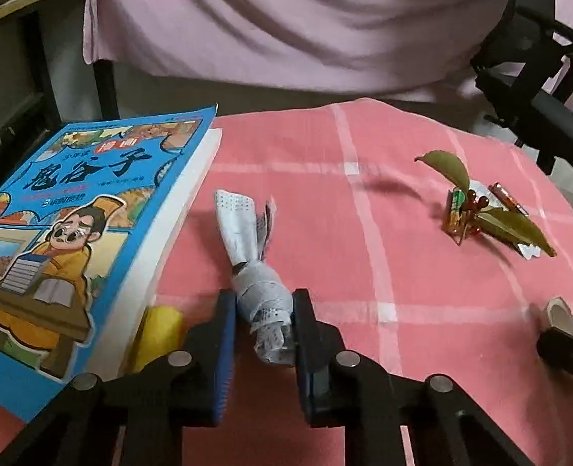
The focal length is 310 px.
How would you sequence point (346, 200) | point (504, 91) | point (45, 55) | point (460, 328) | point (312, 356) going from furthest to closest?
point (45, 55)
point (504, 91)
point (346, 200)
point (460, 328)
point (312, 356)

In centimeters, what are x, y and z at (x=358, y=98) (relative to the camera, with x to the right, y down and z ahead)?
(24.4, -44.0, 94.4)

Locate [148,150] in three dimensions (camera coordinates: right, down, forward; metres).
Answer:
(-0.079, -0.047, 0.163)

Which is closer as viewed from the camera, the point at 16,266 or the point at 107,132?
the point at 16,266

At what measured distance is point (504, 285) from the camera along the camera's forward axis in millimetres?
153

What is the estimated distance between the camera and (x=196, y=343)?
0.082 meters

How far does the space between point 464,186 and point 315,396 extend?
0.160m

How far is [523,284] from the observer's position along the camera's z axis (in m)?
0.158

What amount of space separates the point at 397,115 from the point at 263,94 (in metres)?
0.808

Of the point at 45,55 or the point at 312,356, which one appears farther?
the point at 45,55

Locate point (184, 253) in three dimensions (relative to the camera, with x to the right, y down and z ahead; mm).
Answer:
(-47, 10, 139)

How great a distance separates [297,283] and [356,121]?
146 millimetres

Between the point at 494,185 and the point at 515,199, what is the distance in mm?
28

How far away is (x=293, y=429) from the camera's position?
0.311 ft

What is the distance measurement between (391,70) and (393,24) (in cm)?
15.4

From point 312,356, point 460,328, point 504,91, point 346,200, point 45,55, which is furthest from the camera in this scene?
point 45,55

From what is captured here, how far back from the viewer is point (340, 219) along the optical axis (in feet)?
0.532

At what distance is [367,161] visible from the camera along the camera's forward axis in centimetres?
19.8

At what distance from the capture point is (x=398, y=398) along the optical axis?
0.066 meters

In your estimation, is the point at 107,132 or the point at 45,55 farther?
the point at 45,55

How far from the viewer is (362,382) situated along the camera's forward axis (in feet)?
0.221

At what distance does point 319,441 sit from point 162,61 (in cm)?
90.9

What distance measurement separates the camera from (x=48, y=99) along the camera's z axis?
82.9 cm
